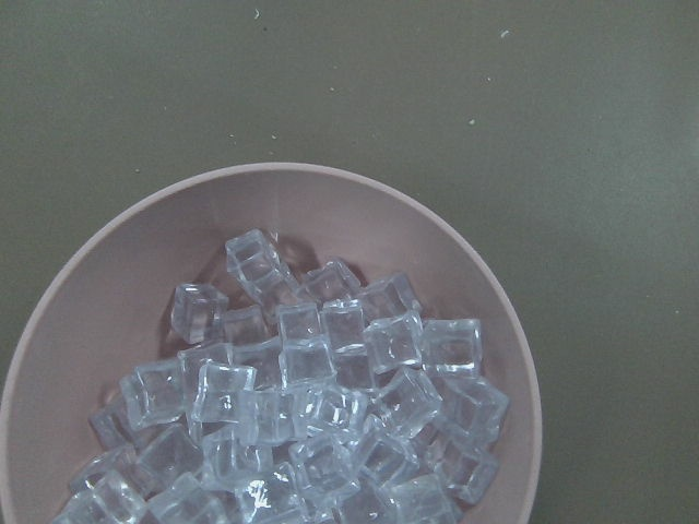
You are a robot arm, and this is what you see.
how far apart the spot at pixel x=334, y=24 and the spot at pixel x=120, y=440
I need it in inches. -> about 10.7in
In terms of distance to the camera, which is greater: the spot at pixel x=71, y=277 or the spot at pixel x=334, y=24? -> the spot at pixel x=334, y=24
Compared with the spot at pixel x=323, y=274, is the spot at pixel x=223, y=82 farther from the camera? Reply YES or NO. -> YES
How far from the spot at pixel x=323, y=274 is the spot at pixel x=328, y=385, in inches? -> about 2.2in
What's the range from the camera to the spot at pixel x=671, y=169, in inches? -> about 13.3in
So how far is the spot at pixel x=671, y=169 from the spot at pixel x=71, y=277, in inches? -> about 14.1in
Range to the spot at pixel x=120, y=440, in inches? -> about 8.5in
